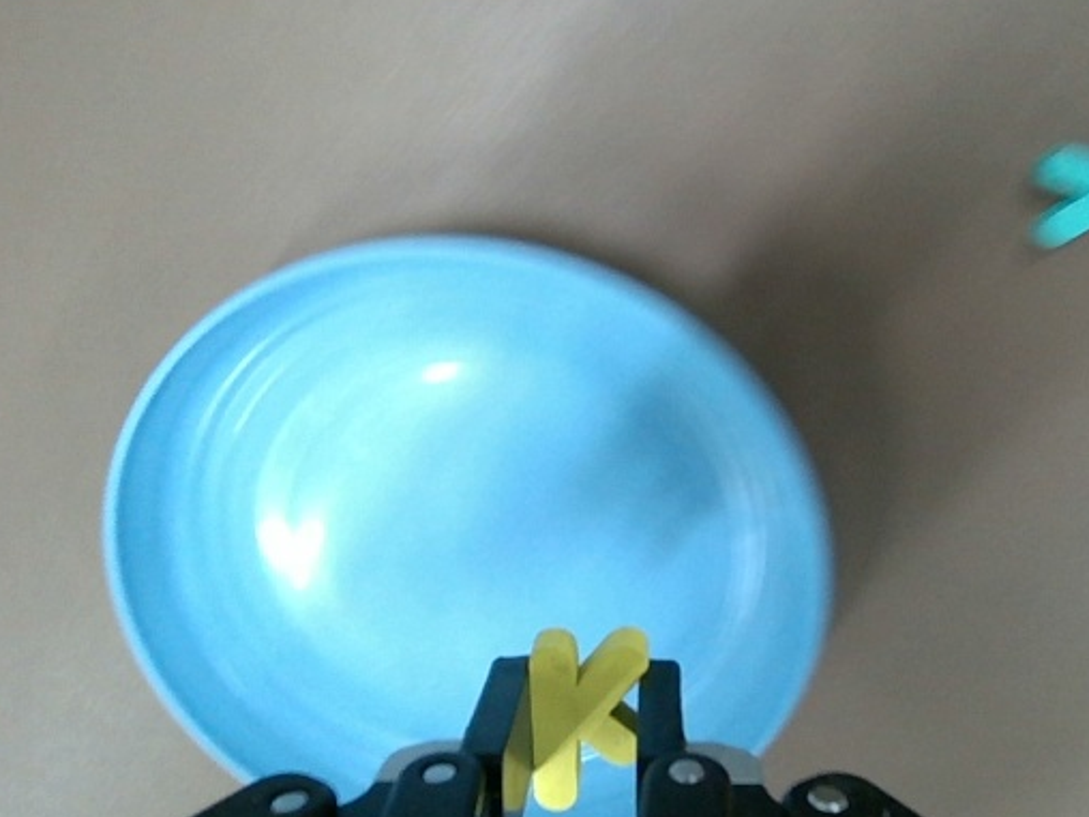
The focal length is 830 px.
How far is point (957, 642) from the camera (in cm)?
25.8
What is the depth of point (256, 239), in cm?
22.3
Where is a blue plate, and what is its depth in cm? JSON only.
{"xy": [421, 453], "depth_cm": 23.3}
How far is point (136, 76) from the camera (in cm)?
21.1
